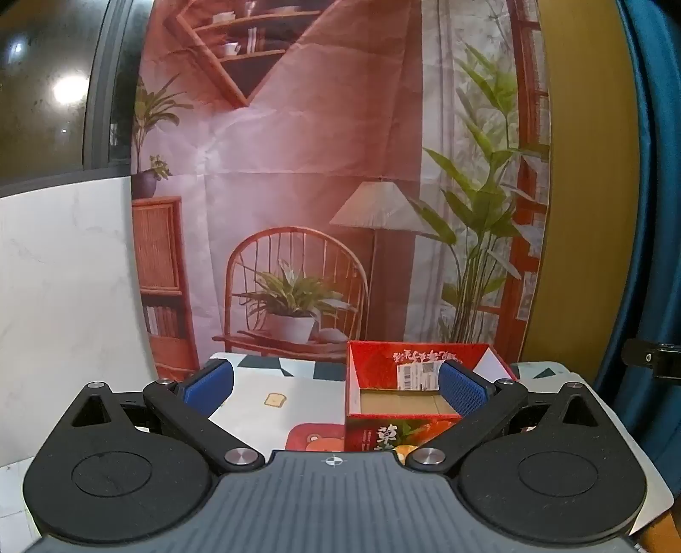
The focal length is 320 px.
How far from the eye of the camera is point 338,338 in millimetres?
897

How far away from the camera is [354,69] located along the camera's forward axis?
0.665 metres

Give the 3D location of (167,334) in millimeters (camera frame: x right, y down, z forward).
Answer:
(-553, 157, 939)

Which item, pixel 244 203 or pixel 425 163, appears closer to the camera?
pixel 425 163

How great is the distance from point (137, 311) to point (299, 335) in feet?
2.219

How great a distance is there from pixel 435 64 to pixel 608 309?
81.2cm

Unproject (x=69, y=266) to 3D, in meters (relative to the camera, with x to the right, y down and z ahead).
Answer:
(-0.909, -0.069, 0.805)

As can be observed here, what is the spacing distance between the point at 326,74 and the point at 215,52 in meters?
0.336

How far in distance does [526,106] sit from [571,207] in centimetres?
30.3

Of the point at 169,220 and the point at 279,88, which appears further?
the point at 169,220

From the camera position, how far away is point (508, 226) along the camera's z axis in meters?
0.757

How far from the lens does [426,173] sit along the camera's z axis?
2.420 feet

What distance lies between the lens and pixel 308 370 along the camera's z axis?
29.11 inches

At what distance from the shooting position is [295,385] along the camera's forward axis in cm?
68.2

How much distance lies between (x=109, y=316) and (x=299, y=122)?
3.096ft

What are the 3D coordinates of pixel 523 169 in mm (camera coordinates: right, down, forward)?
(502, -314, 703)

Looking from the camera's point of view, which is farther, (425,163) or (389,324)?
(389,324)

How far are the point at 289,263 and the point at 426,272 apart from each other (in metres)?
0.363

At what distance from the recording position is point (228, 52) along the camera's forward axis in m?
0.663

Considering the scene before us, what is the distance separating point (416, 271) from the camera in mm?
822

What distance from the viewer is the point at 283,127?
729 mm
